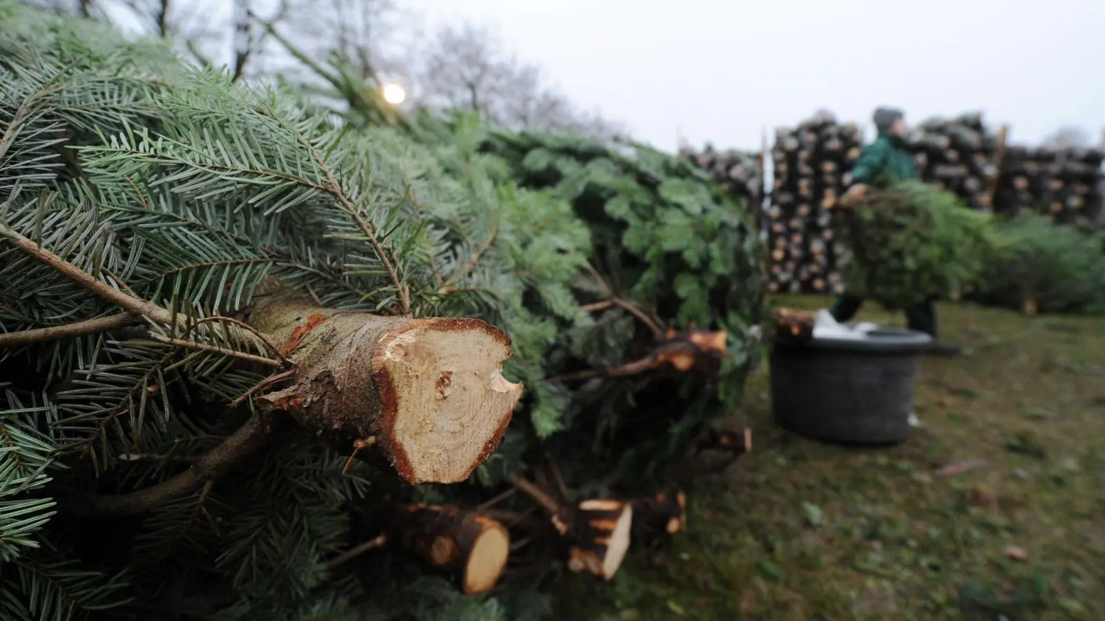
camera proximity the person carrying tree at pixel (884, 174) vs the dark trousers at pixel (911, 314) ... The person carrying tree
spatial distance the dark trousers at pixel (911, 314) to the person carrying tree at pixel (884, 174) ... 1.26 metres
estimated width of the black plastic tub at pixel (848, 386) ... 0.69 metres
breadth of the person carrying tree at pixel (884, 174) ... 0.47 metres
